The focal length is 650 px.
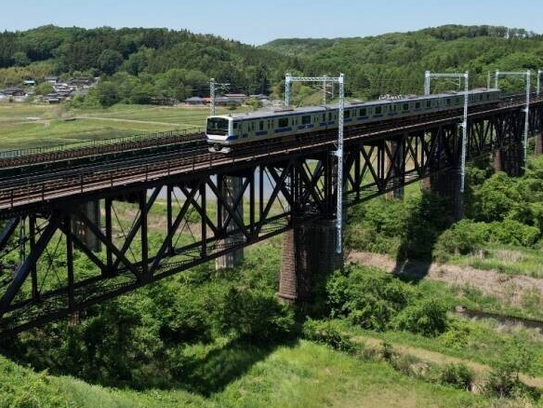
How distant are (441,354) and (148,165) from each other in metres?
18.0

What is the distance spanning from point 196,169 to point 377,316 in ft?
48.6

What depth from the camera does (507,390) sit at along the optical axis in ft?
100

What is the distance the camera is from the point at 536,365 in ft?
108

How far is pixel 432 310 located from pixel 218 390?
541 inches

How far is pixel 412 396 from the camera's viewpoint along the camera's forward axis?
102 ft

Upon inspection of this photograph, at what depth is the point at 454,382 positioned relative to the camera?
31676 millimetres

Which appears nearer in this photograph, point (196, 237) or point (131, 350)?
point (131, 350)

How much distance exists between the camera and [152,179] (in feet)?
91.7

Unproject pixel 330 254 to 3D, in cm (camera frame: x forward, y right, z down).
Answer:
(4116, 367, 312)

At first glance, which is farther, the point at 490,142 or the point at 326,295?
the point at 490,142

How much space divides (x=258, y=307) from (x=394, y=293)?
836 centimetres

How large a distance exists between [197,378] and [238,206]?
8.48m

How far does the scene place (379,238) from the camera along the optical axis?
5540 centimetres

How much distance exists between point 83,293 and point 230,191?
20426 mm

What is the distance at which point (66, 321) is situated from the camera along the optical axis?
31915 millimetres

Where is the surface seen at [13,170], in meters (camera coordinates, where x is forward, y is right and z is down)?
(34.80, -13.84, -1.78)

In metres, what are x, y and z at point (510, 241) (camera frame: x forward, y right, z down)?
(55.78, 20.13, 3.11)

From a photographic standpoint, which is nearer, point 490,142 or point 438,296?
point 438,296

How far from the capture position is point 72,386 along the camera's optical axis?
23.6 metres

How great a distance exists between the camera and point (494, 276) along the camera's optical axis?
158ft

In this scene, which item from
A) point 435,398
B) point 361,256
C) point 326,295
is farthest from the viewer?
point 361,256

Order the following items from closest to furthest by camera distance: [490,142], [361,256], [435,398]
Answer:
[435,398]
[361,256]
[490,142]
